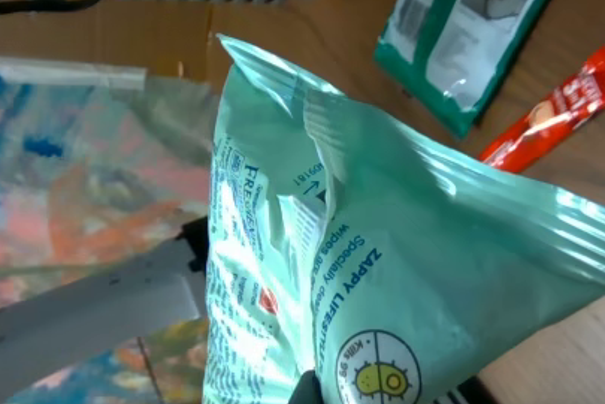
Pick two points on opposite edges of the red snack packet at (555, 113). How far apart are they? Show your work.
Real size ~ 2.6 cm
Opposite edges: (544, 101), (571, 132)
Apparent size = sqrt((571 - 544)**2 + (132 - 101)**2) = 41 px
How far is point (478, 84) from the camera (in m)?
0.34
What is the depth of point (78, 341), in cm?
37.3
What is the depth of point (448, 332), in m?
0.08
